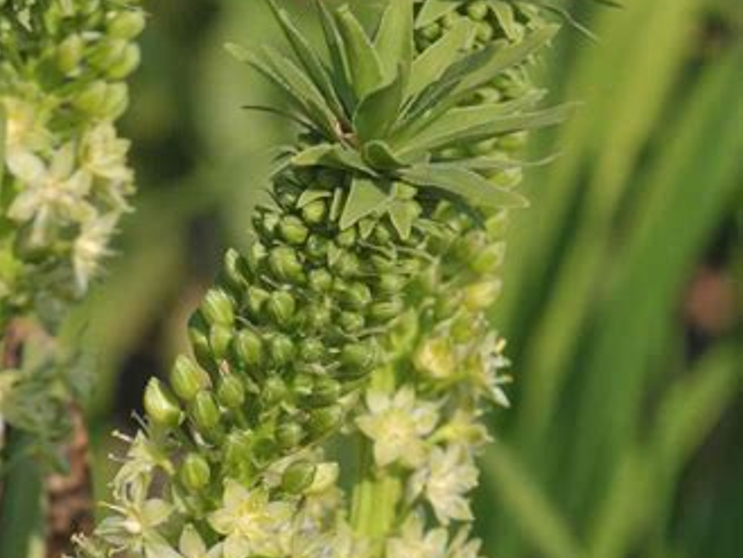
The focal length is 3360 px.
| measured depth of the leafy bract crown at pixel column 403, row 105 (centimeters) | 66 |
